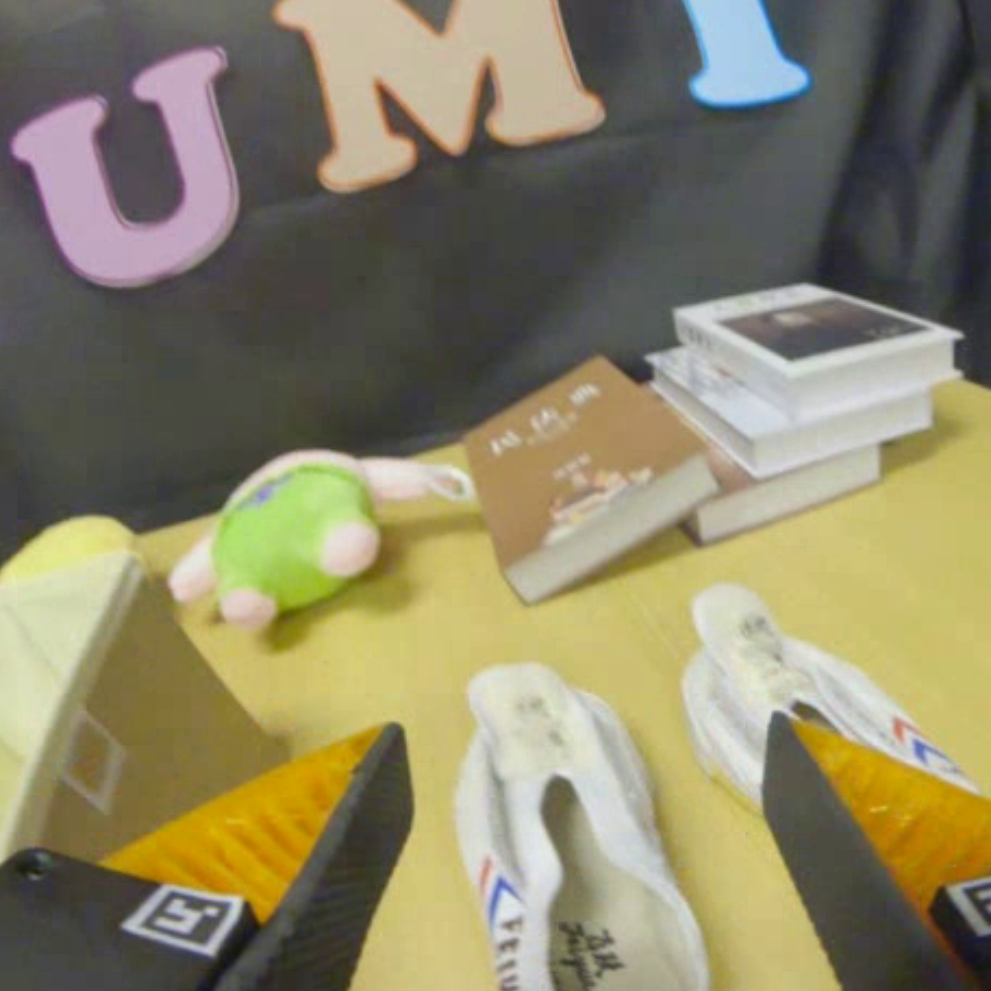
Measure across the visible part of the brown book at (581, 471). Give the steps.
True size ≈ 17.7 cm
Endpoints: (490, 527), (674, 416)
Size in the image = √((674 - 490)² + (527 - 416)²) = 215 px
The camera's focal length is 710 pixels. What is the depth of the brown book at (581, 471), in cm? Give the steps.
Distance = focal length · true size / size in the image = 710 · 17.7 / 215 = 58.5 cm
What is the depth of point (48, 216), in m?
0.673
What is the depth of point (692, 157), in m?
0.879
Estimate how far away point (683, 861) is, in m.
0.280
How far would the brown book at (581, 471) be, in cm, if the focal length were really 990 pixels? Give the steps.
Distance = focal length · true size / size in the image = 990 · 17.7 / 215 = 81.5 cm
